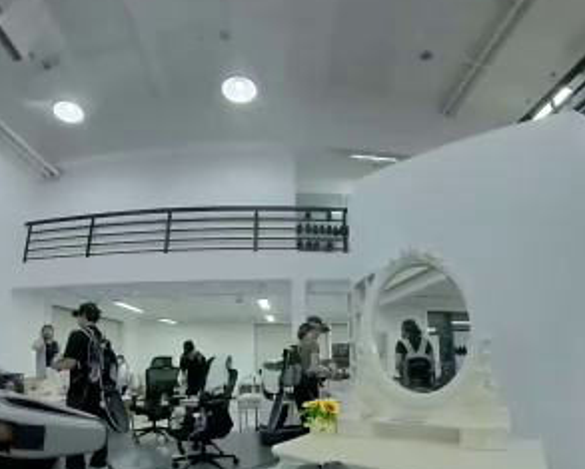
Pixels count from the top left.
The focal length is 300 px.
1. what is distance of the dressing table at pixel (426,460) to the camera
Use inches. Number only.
28.9
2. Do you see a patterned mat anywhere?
no
